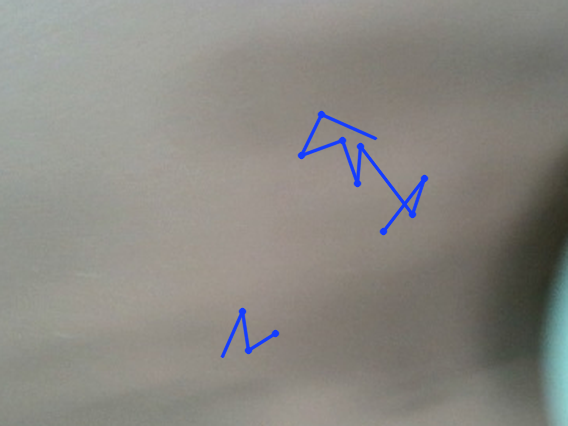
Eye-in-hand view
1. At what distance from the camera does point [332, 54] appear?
18.5 centimeters
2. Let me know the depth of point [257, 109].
19.1 centimeters
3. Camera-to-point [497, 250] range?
20.4 centimeters
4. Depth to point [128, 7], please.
18.3 centimeters
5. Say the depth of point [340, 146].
19.4 centimeters
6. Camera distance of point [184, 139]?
19.4 centimeters
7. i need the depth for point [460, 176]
19.6 centimeters
